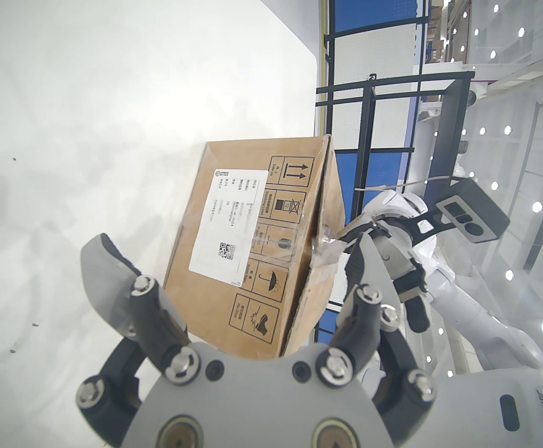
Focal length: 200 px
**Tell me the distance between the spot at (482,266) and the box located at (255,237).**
235.5 in.

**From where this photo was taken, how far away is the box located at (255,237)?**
8.2 in.

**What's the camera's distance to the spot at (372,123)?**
42.8 in.

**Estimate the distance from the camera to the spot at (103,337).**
7.4 in.

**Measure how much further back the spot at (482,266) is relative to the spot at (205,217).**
144.0 in.

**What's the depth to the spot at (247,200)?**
8.7 in.

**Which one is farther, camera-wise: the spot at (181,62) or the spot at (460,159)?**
The spot at (460,159).

